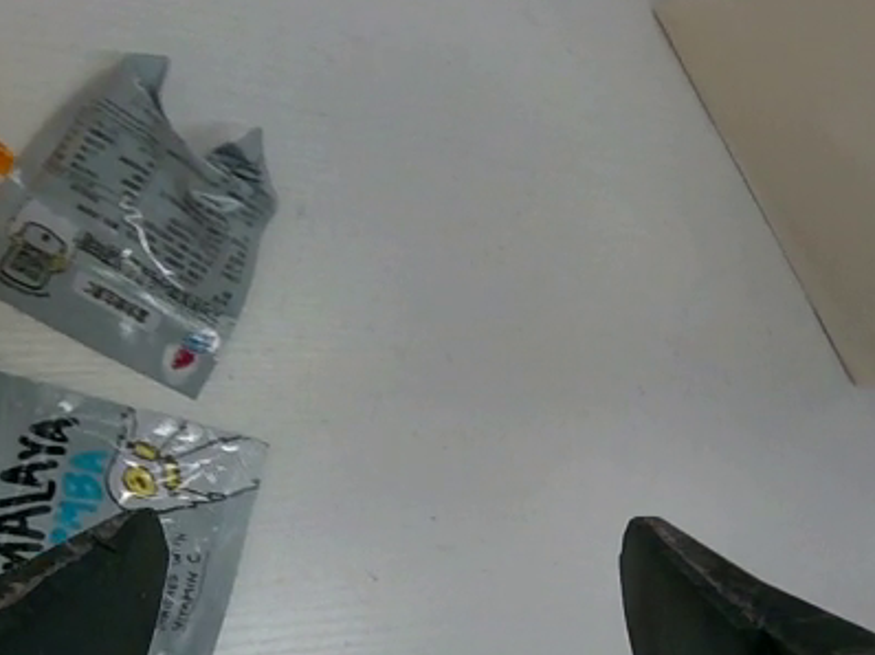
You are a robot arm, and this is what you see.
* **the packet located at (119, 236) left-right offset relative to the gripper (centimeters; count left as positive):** 10.0
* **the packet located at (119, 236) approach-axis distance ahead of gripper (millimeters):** 162
